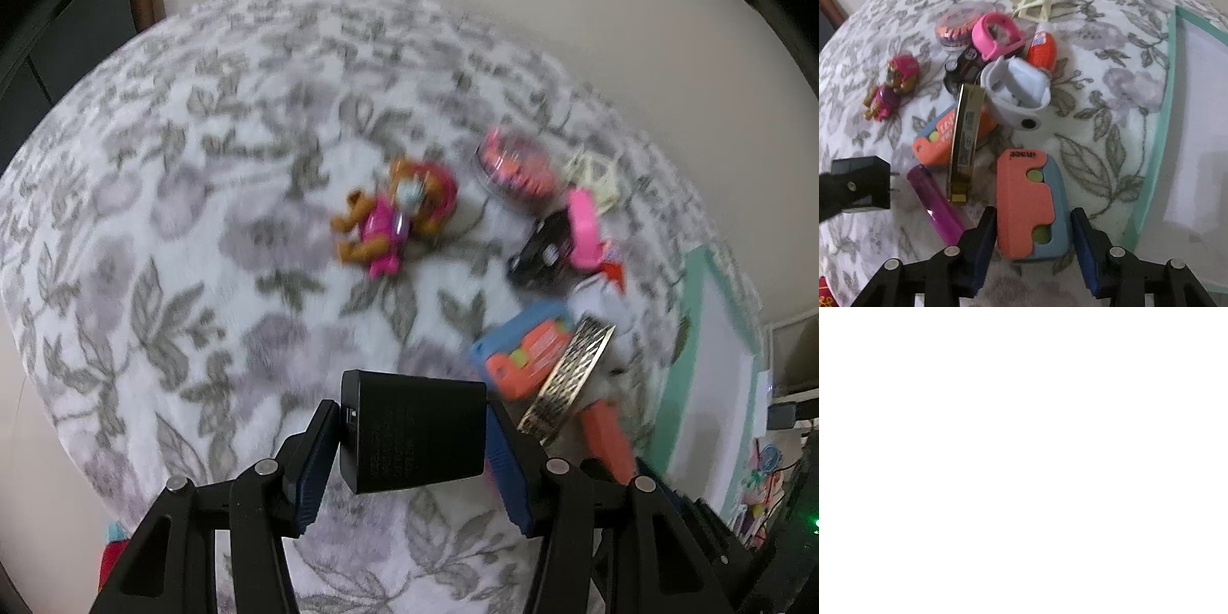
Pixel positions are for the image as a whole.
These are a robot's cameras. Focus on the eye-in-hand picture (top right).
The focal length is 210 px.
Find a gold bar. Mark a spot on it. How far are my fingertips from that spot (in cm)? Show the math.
Where the fingertips would meet: pixel (1033, 214), depth ≈ 12.9 cm
Gold bar: pixel (965, 142), depth ≈ 12.7 cm
Ahead = object depth - fingertip depth = 12.7 - 12.9 = -0.2 cm
Right of the fingertips ≈ -4.3 cm
Down from the fingertips ≈ -4.6 cm
Total distance = √(ahead² + right² + down²) = √((-0.2)² + (-4.3)² + (-4.6)²) = 6.3 cm
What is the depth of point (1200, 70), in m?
0.162
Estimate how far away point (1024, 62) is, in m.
0.147
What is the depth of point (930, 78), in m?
0.194
